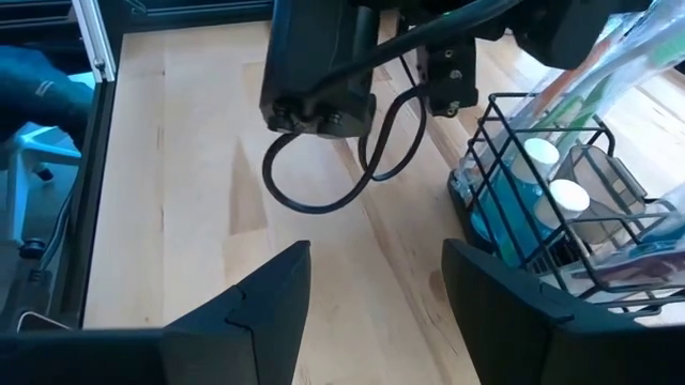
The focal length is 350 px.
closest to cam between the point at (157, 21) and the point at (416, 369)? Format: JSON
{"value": "point at (416, 369)"}
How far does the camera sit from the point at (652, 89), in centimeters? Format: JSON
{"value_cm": 45.0}
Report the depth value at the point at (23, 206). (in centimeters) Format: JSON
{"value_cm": 113.0}
